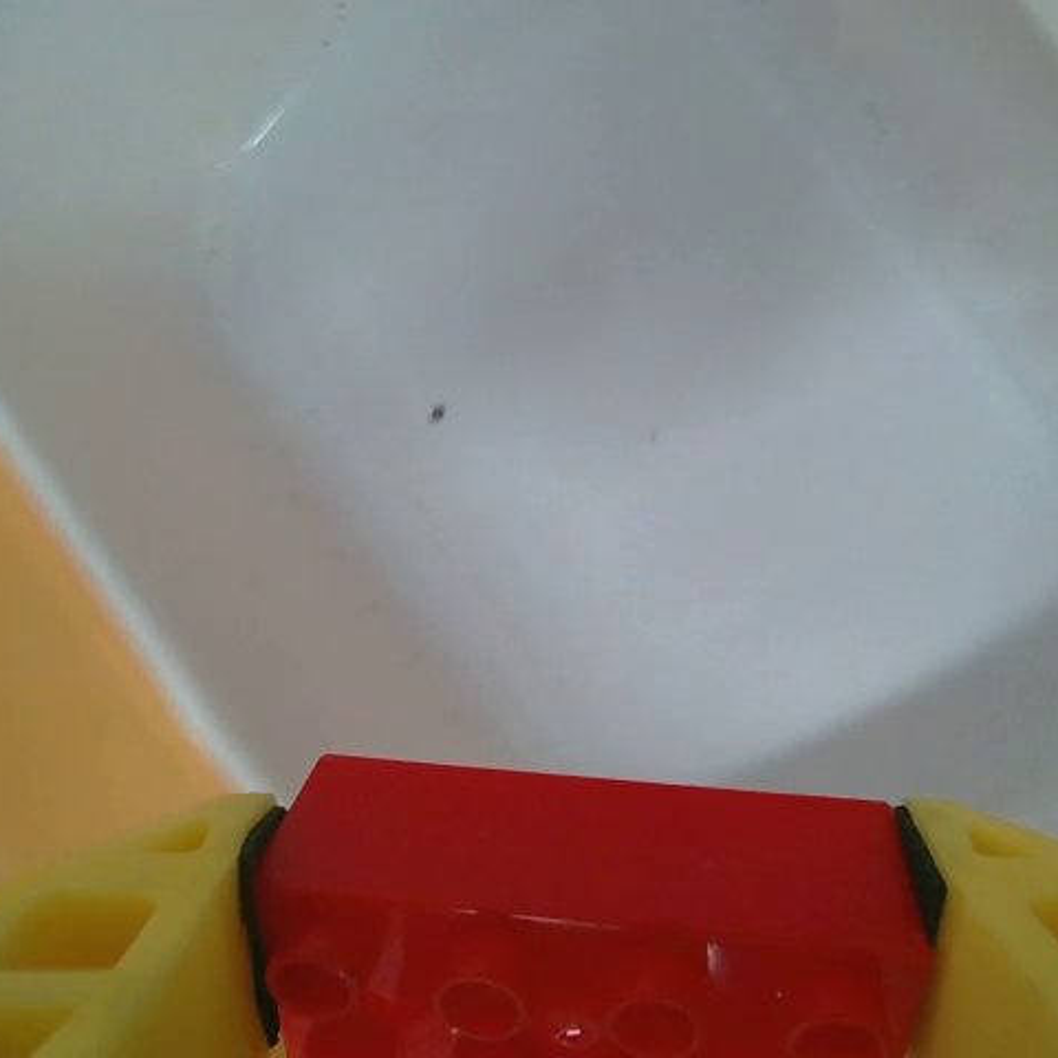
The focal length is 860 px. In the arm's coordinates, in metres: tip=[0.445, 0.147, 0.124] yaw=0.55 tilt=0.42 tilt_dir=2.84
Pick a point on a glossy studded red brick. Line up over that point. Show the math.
Glossy studded red brick: pixel (585, 884)
Going straight down, the gripper lands at: (596, 845)
Offset right in the image ≈ 0.005 m
Offset up in the image ≈ 0.005 m (measured in the arm's xy plane; from this camera angle, the point appears below the landing spot)
Image right, in the arm's axes = (cos(yaw), sin(yaw)) = (cos(0.55), sin(0.55)) = (0.853, 0.523)
Image up, in the arm's axes = (-sin(yaw), cos(yaw)) = (-0.523, 0.853)
Move = offset right · image right + offset up · image up = 0.005 · (0.853, 0.523) + 0.005 · (-0.523, 0.853) = (0.002, 0.007) m
Target = tip + move = (0.445, 0.147) + (0.002, 0.007) = (0.447, 0.154) m
Length of the move = √(0.002² + 0.007²) = 0.007 m
Lined up already (within 0.02 m)? 0.007 < 0.02, so yes
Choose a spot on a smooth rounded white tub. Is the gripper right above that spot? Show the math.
Smooth rounded white tub: pixel (651, 441)
Going straight down, the gripper lands at: (596, 845)
Offset right in the image ≈ -0.015 m (measured in the arm's xy plane; from this camera angle, the point appears right of the landing spot)
Offset up in the image ≈ 0.039 m
Image right, in the arm's axes = (cos(yaw), sin(yaw)) = (cos(0.55), sin(0.55)) = (0.853, 0.523)
Image up, in the arm's axes = (-sin(yaw), cos(yaw)) = (-0.523, 0.853)
Move = offset right · image right + offset up · image up = -0.015 · (0.853, 0.523) + 0.039 · (-0.523, 0.853) = (-0.033, 0.025) m
Target = tip + move = (0.445, 0.147) + (-0.033, 0.025) = (0.412, 0.172) m
Length of the move = √((-0.033)² + 0.025²) = 0.041 m
Lined up (within 0.02 m)? 0.041 ≥ 0.02, so no
